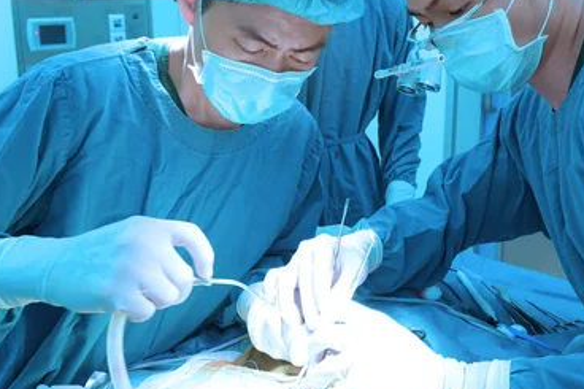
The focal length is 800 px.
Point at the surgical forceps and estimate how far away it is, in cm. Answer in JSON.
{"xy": [305, 369], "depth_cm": 82.3}
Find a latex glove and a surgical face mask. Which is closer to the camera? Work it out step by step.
Latex glove: pixel (100, 269), depth ≈ 70.0 cm
Surgical face mask: pixel (491, 46), depth ≈ 89.5 cm
Comparison: 70.0 < 89.5
Answer: latex glove
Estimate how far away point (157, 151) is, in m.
0.902
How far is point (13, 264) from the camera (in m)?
0.715
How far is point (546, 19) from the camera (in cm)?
88.1
